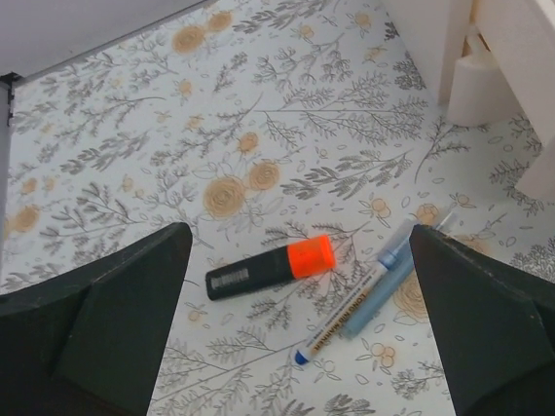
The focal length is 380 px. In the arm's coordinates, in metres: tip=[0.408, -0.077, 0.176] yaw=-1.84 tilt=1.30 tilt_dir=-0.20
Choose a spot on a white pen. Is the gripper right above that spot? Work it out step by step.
White pen: pixel (336, 319)
Spot straight below the gripper: (349, 290)
Offset right in the image: about -0.009 m
Offset up in the image: about -0.021 m
Image right, in the arm's axes = (cos(yaw), sin(yaw)) = (cos(-1.84), sin(-1.84)) = (-0.266, -0.964)
Image up, in the arm's axes = (-sin(yaw), cos(yaw)) = (0.964, -0.266)
Move = offset right * image right + offset up * image up = -0.009 * (-0.266, -0.964) + (-0.021) * (0.964, -0.266) = (-0.018, 0.014) m
Goal = tip + move = (0.408, -0.077) + (-0.018, 0.014) = (0.390, -0.063) m
Length of the move = sqrt((-0.018)^2 + 0.014^2) = 0.023 m
Lined up (within 0.02 m)? 0.023 >= 0.02, so no
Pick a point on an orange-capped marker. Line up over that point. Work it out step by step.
Orange-capped marker: pixel (308, 257)
Spot straight below the gripper: (349, 290)
Offset right in the image: about -0.028 m
Offset up in the image: about 0.022 m
Image right, in the arm's axes = (cos(yaw), sin(yaw)) = (cos(-1.84), sin(-1.84)) = (-0.266, -0.964)
Image up, in the arm's axes = (-sin(yaw), cos(yaw)) = (0.964, -0.266)
Move = offset right * image right + offset up * image up = -0.028 * (-0.266, -0.964) + 0.022 * (0.964, -0.266) = (0.029, 0.021) m
Goal = tip + move = (0.408, -0.077) + (0.029, 0.021) = (0.437, -0.056) m
Length of the move = sqrt(0.029^2 + 0.021^2) = 0.036 m
Lined up already (within 0.02 m)? 0.036 >= 0.02, so no
